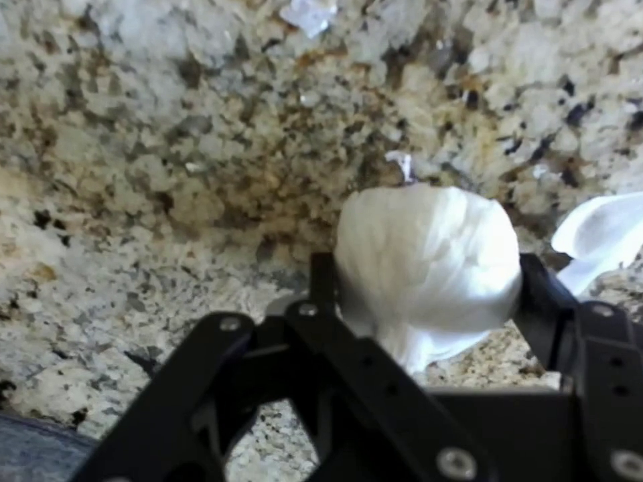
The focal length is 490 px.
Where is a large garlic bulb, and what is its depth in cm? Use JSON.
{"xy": [426, 248], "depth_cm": 13.3}
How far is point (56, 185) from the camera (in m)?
0.17
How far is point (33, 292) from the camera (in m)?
0.20
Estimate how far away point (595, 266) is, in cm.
17.7
